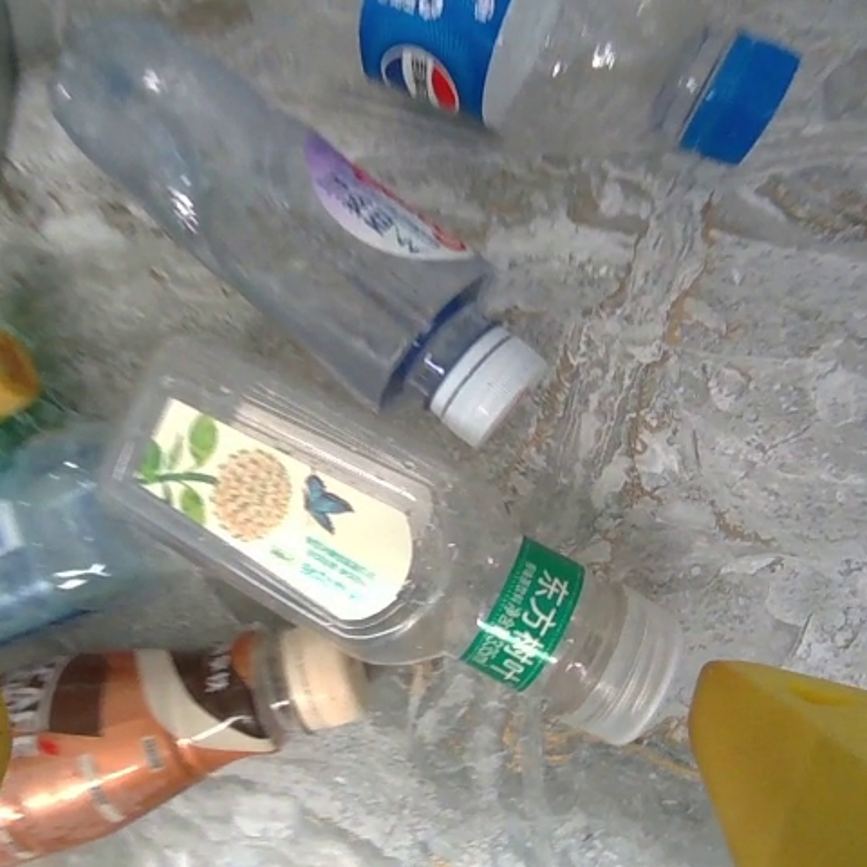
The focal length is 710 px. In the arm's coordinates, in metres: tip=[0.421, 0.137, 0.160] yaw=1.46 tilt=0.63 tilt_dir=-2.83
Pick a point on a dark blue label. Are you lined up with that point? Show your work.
Dark blue label: at (430, 49)
Where the gripper would land, going straight down: (450, 615)
Offset right in the image: about 0.001 m
Offset up in the image: about 0.155 m
Image right, in the arm's axes = (cos(yaw), sin(yaw)) = (cos(1.46), sin(1.46)) = (0.111, 0.994)
Image up, in the arm's axes = (-sin(yaw), cos(yaw)) = (-0.994, 0.111)
Move = offset right * image right + offset up * image up = 0.001 * (0.111, 0.994) + 0.155 * (-0.994, 0.111) = (-0.154, 0.018) m
Target = tip + move = (0.421, 0.137) + (-0.154, 0.018) = (0.267, 0.155) m
Distance to move = sqrt((-0.154)^2 + 0.018^2) = 0.155 m
Lined up (within 0.02 m)? 0.155 >= 0.02, so no
